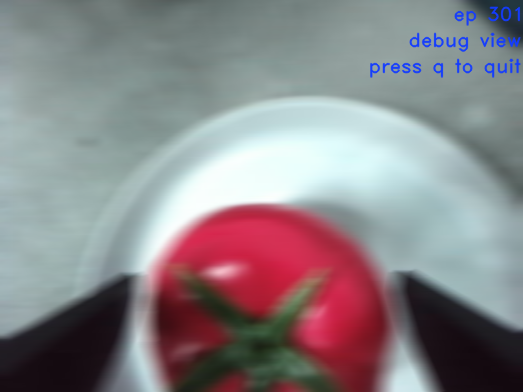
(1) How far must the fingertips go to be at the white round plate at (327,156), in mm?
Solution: about 66 mm
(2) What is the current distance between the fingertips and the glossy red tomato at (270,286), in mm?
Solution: about 25 mm
